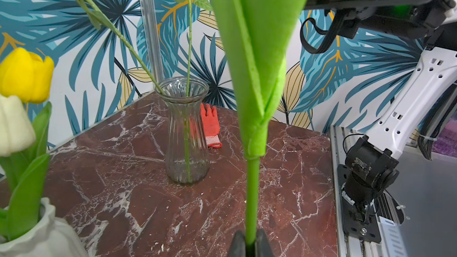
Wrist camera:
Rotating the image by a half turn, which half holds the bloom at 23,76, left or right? right
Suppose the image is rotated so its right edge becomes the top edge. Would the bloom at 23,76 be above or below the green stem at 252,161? below
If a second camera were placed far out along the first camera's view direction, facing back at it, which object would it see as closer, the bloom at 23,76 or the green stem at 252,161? the bloom
